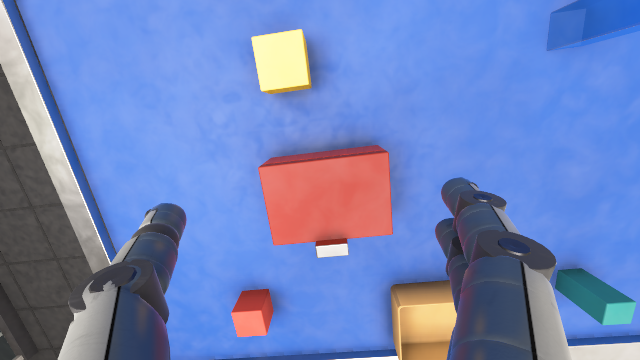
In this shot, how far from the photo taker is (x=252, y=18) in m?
0.307

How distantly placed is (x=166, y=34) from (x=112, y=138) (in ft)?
0.575

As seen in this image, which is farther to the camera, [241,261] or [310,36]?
[241,261]

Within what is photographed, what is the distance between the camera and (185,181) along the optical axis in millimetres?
371

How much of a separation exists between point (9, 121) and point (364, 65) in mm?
1956

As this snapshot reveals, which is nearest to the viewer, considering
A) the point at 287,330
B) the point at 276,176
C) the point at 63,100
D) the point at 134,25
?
the point at 276,176

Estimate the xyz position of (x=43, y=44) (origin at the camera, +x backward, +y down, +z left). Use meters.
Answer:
(-0.326, -0.186, 0.380)

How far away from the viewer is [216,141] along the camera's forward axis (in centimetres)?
35.2

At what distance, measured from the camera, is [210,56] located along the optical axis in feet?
1.054

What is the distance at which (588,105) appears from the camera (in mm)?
319

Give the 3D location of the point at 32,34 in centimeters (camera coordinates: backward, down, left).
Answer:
(-32.3, -19.8, 39.1)

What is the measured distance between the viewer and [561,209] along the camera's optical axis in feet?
1.178

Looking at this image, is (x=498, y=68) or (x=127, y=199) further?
(x=127, y=199)

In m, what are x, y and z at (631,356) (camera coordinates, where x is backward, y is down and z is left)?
(-0.409, 0.305, -0.538)

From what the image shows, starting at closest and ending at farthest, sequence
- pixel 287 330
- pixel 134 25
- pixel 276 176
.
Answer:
1. pixel 276 176
2. pixel 134 25
3. pixel 287 330

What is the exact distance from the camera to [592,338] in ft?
1.369

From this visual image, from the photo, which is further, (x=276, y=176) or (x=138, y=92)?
(x=138, y=92)

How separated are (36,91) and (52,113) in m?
0.031

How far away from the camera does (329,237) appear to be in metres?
0.313

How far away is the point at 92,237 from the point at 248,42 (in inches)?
15.70

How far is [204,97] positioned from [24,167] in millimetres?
1789

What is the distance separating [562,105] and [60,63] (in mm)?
693

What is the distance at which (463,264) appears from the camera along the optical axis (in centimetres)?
9.4
